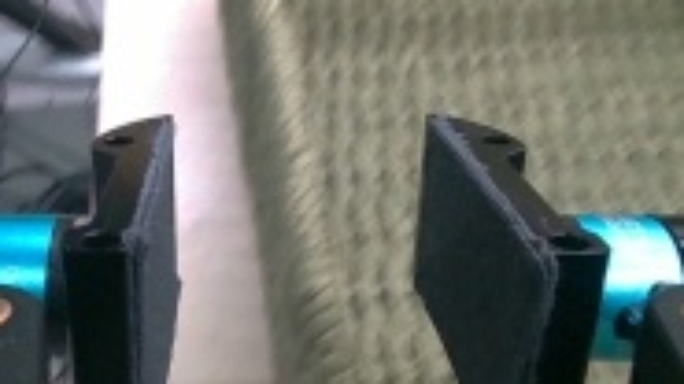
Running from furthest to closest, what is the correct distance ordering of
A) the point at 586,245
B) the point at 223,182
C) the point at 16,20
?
the point at 16,20 > the point at 223,182 > the point at 586,245

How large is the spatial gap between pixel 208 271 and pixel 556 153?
0.13m

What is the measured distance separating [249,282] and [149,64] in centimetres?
11.7

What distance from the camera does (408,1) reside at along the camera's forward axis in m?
0.35

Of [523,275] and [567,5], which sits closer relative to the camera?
[523,275]

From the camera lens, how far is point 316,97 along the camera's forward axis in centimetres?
30.8

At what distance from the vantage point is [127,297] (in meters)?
0.08

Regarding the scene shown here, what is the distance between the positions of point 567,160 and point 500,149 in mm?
206

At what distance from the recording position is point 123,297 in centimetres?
8.0

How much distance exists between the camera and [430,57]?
1.086 ft

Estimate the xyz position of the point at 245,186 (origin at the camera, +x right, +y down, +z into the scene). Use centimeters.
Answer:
(-3.7, -0.2, 30.3)

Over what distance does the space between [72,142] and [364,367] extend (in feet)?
2.91

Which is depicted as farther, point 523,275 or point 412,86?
point 412,86

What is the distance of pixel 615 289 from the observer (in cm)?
8.7

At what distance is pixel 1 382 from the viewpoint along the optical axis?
6.1cm

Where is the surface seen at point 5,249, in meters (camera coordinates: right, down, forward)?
(-0.036, 0.006, 0.082)

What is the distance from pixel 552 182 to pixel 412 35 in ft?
0.28

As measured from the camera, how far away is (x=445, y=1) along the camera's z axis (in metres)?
0.35

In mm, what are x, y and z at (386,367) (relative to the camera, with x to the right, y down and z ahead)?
(12, 52, 244)

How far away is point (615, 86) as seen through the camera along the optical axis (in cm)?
32.9

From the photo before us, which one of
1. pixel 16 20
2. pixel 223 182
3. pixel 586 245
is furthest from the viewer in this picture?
pixel 16 20
